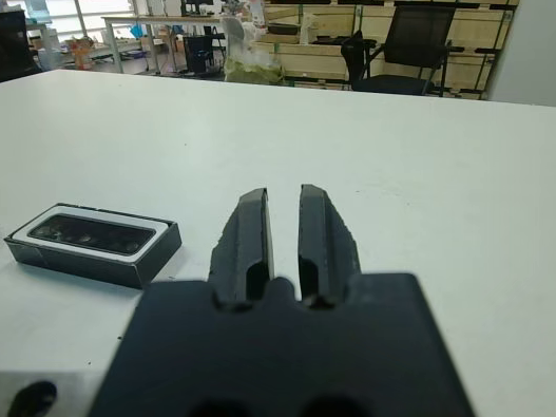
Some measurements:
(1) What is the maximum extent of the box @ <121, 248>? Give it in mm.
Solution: 110
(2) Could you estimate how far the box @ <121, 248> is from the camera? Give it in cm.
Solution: 20.5
